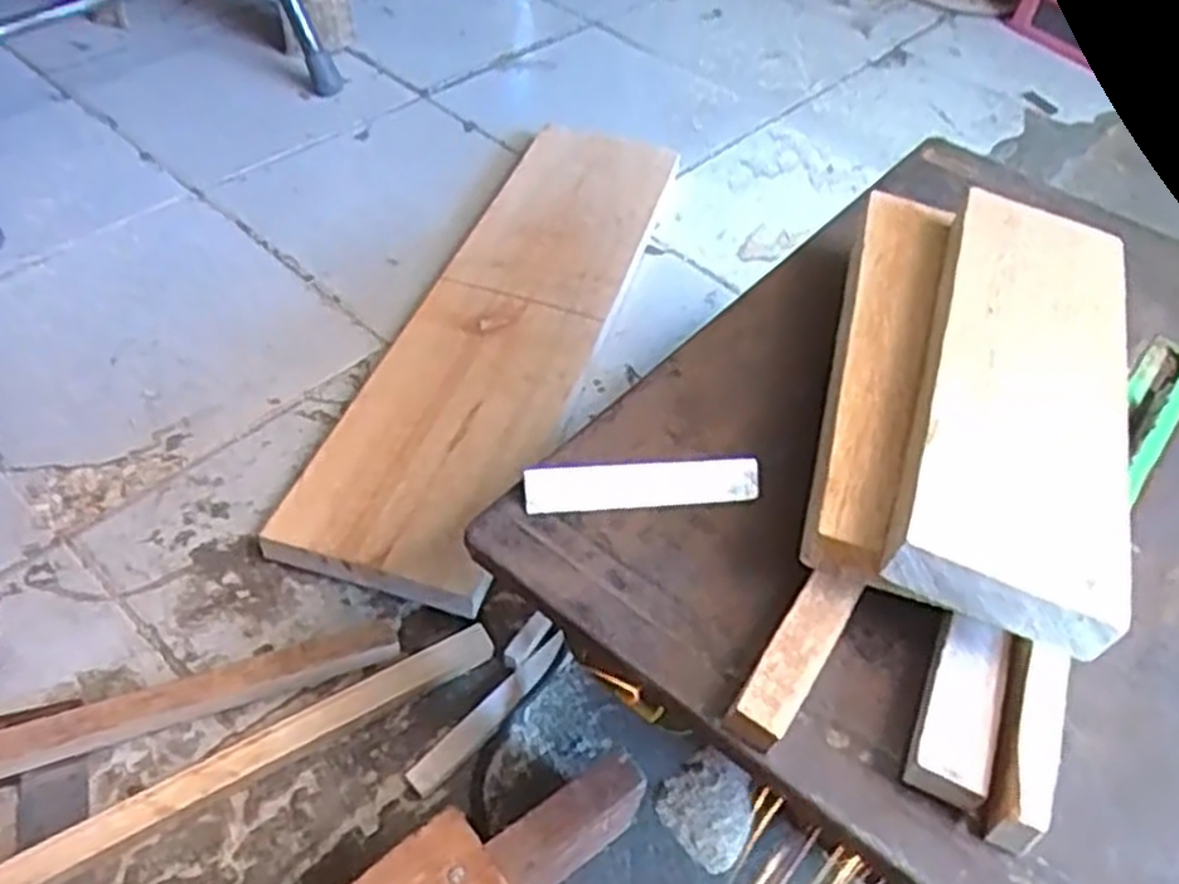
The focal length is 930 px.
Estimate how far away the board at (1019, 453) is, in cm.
43.3
